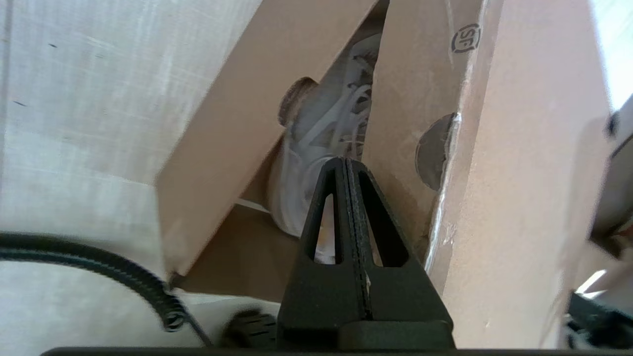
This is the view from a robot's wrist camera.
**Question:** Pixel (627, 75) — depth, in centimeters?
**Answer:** Close to 58.1 centimeters.

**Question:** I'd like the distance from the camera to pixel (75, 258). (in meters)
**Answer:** Pixel (75, 258) sits about 0.251 meters away.

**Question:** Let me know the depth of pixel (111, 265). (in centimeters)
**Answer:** The depth is 26.6 centimeters.

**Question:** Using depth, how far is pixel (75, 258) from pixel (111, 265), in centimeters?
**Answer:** That's roughly 2.6 centimeters.

